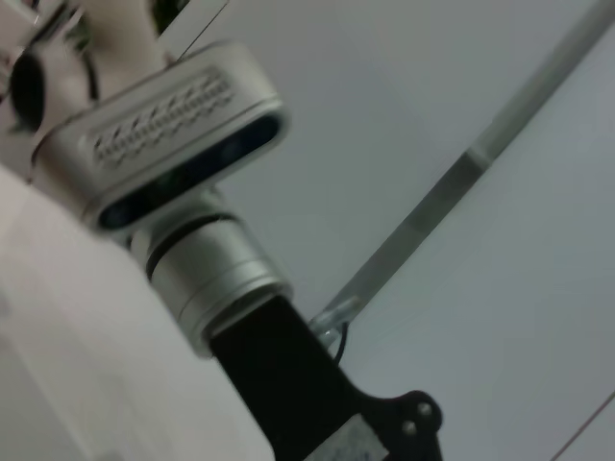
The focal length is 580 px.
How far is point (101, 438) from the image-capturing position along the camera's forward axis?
368 millimetres

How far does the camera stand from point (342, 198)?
0.873 m

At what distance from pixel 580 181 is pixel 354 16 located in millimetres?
395

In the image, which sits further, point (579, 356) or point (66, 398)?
point (579, 356)

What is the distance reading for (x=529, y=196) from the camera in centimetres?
83.0

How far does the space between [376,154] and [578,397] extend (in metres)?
0.421

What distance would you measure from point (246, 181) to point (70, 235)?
322 mm

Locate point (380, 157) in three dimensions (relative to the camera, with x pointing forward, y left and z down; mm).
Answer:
(863, -98, -111)

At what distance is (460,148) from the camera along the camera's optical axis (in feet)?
2.839

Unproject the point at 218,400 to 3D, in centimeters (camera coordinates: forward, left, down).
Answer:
(52.6, 8.6, 15.2)

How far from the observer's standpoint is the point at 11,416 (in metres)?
0.324

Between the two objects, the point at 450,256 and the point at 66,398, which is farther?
the point at 450,256

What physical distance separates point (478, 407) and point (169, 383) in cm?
46.4

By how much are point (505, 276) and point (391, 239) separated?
17.2 cm

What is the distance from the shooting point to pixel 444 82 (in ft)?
2.777

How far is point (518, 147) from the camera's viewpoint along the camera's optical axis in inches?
32.65

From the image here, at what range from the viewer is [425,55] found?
2.753 feet

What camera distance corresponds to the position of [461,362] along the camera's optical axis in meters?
0.819

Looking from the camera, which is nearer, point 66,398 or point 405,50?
point 66,398

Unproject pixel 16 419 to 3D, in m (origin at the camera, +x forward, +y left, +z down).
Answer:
(0.326, 0.165, 0.104)

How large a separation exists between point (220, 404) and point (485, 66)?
1.990 feet
